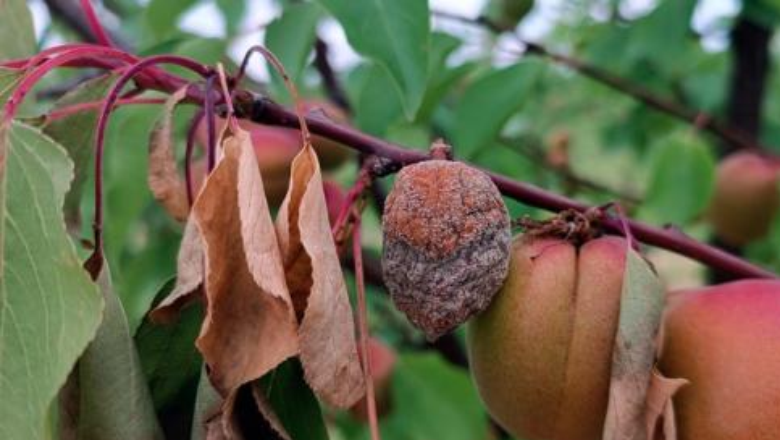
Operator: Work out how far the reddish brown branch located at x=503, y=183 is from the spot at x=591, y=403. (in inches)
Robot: 2.2 inches or so.
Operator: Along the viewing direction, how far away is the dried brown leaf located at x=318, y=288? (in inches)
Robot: 12.5 inches.
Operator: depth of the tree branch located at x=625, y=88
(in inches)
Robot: 24.8 inches from the camera.
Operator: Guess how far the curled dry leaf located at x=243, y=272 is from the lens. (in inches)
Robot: I'd estimate 12.8 inches.
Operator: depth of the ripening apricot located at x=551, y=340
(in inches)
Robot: Maybe 14.4 inches.
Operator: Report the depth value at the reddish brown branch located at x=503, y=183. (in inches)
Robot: I'd estimate 14.8 inches.
